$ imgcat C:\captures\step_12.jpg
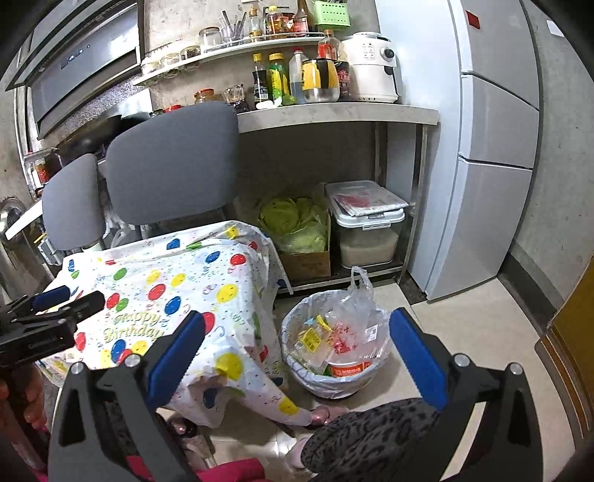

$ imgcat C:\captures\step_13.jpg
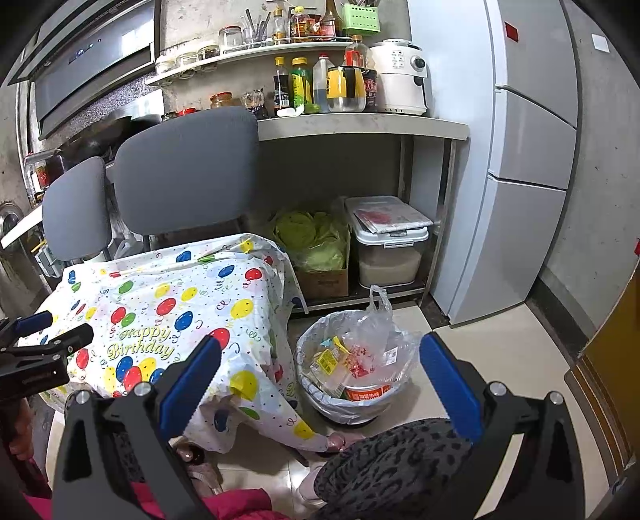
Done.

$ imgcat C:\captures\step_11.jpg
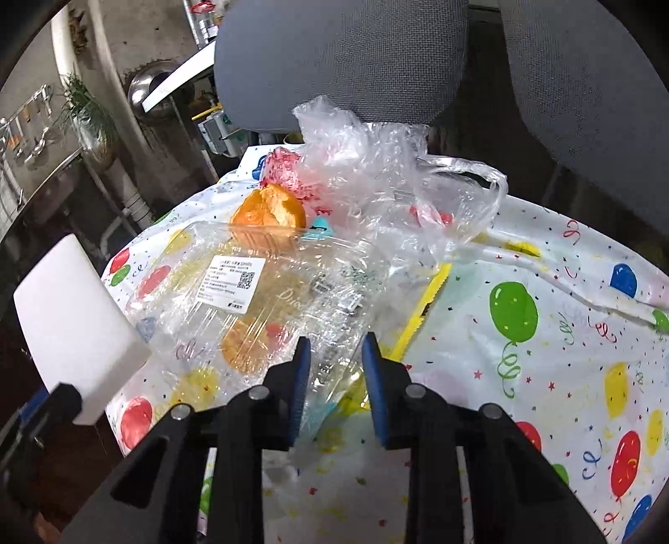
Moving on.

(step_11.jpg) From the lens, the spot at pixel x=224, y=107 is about 0.334 m away.
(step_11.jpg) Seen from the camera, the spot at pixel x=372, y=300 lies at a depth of 0.138 m.
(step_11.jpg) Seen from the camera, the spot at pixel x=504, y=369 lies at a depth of 0.124 m.
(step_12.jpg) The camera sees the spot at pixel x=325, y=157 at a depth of 0.982 m.
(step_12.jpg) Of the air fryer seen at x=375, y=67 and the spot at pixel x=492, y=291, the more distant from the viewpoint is the spot at pixel x=492, y=291.
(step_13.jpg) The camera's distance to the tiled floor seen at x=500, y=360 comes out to 0.704 m.
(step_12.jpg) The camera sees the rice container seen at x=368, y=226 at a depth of 0.761 m.
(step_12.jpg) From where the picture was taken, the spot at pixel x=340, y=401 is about 0.577 m away.
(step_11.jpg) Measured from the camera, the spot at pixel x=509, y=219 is 0.201 m away.
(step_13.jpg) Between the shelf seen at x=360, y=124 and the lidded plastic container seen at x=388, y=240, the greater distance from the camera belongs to the lidded plastic container.
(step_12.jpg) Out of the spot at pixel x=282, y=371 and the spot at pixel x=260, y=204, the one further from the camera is the spot at pixel x=260, y=204.
